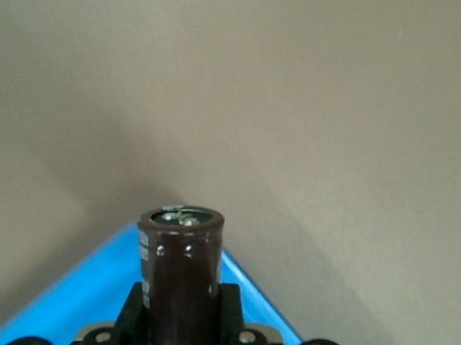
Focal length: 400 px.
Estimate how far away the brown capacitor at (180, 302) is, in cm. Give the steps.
True size: about 2.5 cm
Endpoints: (144, 302), (219, 302)
Size in pixels = 219 - 144 = 75 px
Depth = focal length * true size / size in pixels = 400 * 2.5 / 75 = 13.3 cm
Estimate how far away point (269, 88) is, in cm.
23.7
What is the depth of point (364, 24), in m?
0.235
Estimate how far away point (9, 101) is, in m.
0.230
